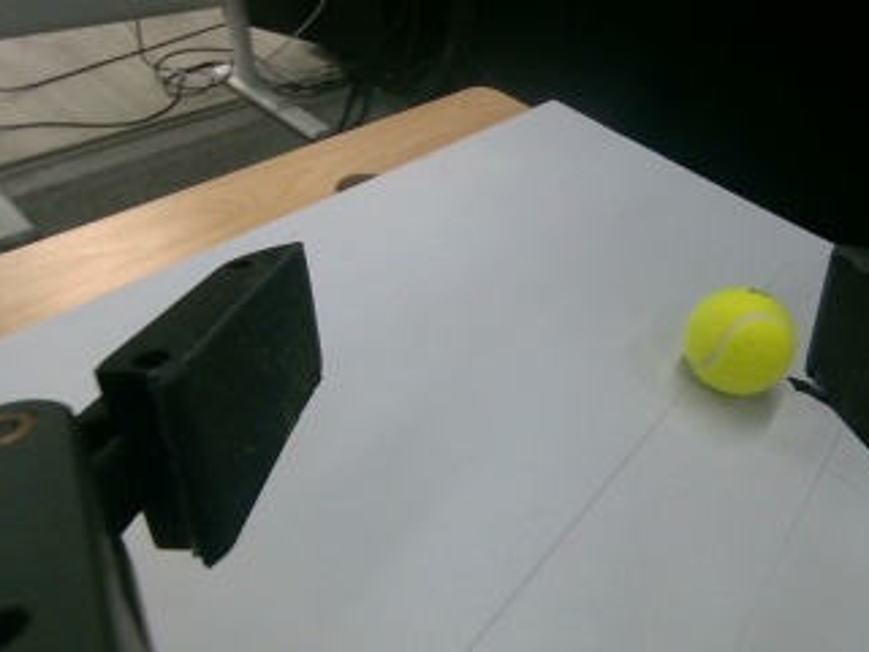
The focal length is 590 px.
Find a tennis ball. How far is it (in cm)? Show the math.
Pixel: (740, 327)
Edge pixels: (685, 340), (794, 340)
Size in the image = 794 - 685 = 109 px
Physical size ≈ 6.2 cm
Distance from the camera = focal length · physical size / size in the image = 590 · 6.2 / 109 = 33.6 cm
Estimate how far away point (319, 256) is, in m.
0.409
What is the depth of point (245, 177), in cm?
49.4
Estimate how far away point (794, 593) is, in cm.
29.5
